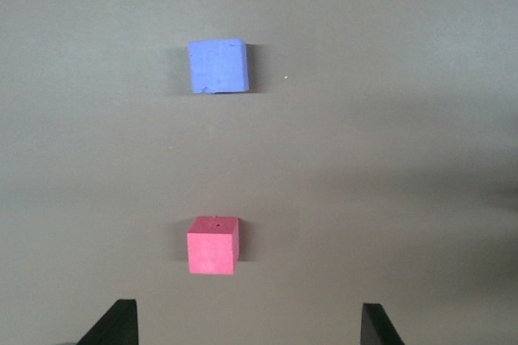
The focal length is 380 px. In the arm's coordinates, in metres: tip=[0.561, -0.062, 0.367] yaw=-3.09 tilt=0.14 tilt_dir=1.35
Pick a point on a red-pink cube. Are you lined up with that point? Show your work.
Red-pink cube: at (213, 235)
Going straight down, the gripper lands at: (276, 165)
Gap right in the image ≈ -0.082 m
Gap up in the image ≈ -0.082 m
Image right, in the arm's axes = (cos(yaw), sin(yaw)) = (cos(-3.09), sin(-3.09)) = (-0.999, -0.052)
Image up, in the arm's axes = (-sin(yaw), cos(yaw)) = (0.052, -0.999)
Move = gap right × image right + gap up × image up = -0.082 × (-0.999, -0.052) + (-0.082) × (0.052, -0.999) = (0.078, 0.086) m
Goal = tip + move = (0.561, -0.062) + (0.078, 0.086) = (0.639, 0.024) m
Length of the move = √(0.078² + 0.086²) = 0.116 m
Lined up (within 0.02 m)? 0.116 ≥ 0.02, so no
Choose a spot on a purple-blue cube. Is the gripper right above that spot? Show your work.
Purple-blue cube: at (219, 71)
Going straight down, the gripper lands at: (276, 165)
Gap right in the image ≈ -0.062 m
Gap up in the image ≈ 0.124 m
Image right, in the arm's axes = (cos(yaw), sin(yaw)) = (cos(-3.09), sin(-3.09)) = (-0.999, -0.052)
Image up, in the arm's axes = (-sin(yaw), cos(yaw)) = (0.052, -0.999)
Move = gap right × image right + gap up × image up = -0.062 × (-0.999, -0.052) + 0.124 × (0.052, -0.999) = (0.068, -0.121) m
Goal = tip + move = (0.561, -0.062) + (0.068, -0.121) = (0.629, -0.183) m
Length of the move = √(0.068² + (-0.121)²) = 0.139 m
Lined up (within 0.02 m)? 0.139 ≥ 0.02, so no
